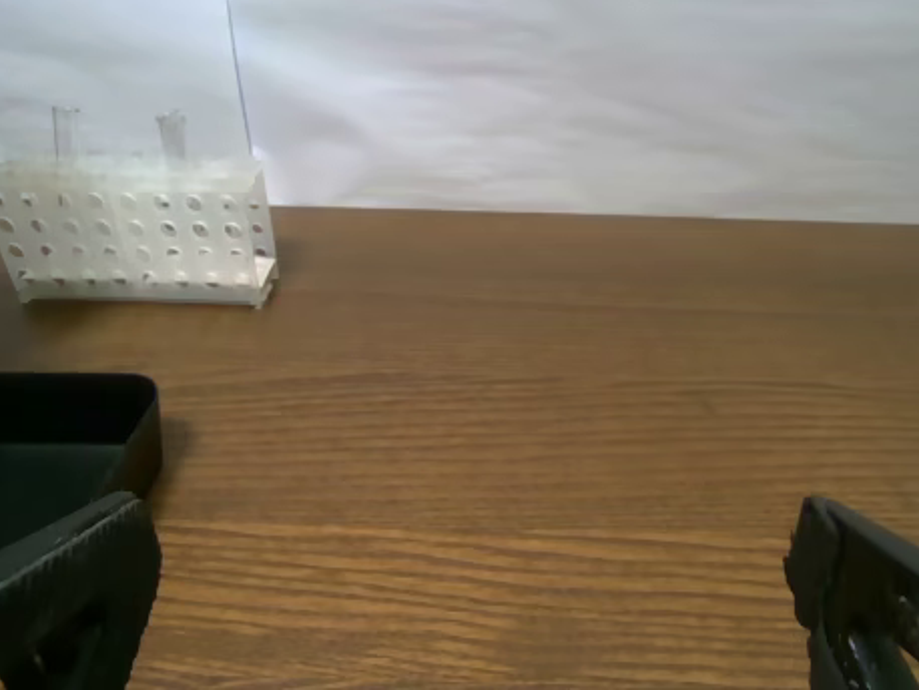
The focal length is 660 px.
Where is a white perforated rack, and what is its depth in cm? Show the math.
Location: (137, 229)
Edge pixels: (131, 299), (133, 161)
Apparent size = sqrt((133 - 131)**2 + (299 - 161)**2) = 138 px
Actual size ~ 9.6 cm
Distance from the camera = focal length * actual size / apparent size = 660 * 9.6 / 138 = 45.9 cm
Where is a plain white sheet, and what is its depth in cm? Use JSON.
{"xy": [841, 95], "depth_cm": 55.9}
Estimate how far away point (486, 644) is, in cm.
25.9
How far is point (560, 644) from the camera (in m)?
0.26
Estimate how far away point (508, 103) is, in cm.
57.1
